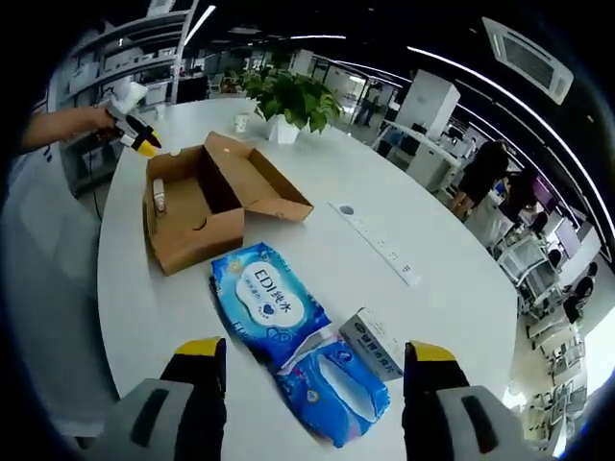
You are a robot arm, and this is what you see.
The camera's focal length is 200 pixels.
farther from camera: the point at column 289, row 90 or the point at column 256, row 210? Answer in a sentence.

My answer is the point at column 289, row 90.

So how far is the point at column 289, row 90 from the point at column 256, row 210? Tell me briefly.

Just about 52.3 cm.

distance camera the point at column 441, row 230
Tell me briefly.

Maybe 63.3 cm.

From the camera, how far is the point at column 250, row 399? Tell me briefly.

Around 19.8 cm.

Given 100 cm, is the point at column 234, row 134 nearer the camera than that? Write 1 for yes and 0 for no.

1

